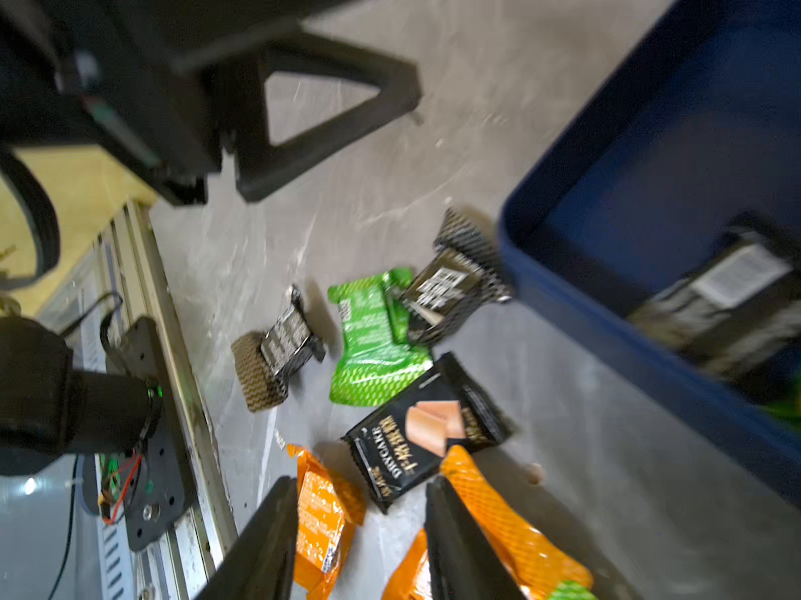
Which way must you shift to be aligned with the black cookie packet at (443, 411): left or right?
right
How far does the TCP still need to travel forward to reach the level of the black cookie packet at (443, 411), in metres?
around 0.077 metres
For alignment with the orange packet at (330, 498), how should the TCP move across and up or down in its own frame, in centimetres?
1.4 centimetres to the left, 9.2 centimetres down
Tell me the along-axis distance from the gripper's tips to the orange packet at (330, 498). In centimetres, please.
around 6.3 centimetres
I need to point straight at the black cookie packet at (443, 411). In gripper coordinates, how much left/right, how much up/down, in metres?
0.048 metres to the right, 0.044 metres down
